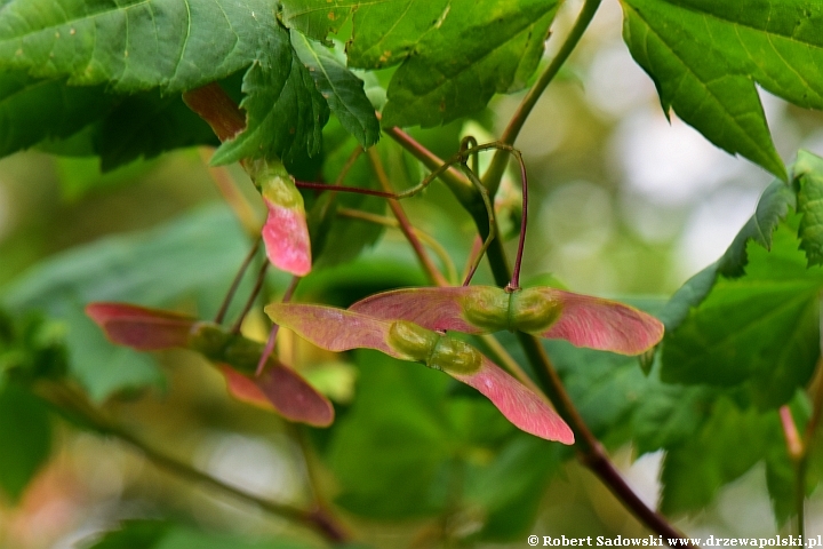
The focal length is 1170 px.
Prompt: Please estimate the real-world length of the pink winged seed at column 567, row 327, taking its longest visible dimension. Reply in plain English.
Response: My estimate is 4.1 cm.

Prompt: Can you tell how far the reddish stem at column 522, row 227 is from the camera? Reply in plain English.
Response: Somewhere near 16.6 cm.

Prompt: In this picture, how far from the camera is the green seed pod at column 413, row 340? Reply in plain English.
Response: 15.6 cm or so.

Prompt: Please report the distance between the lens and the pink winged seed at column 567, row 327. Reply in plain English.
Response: Close to 15.8 cm.

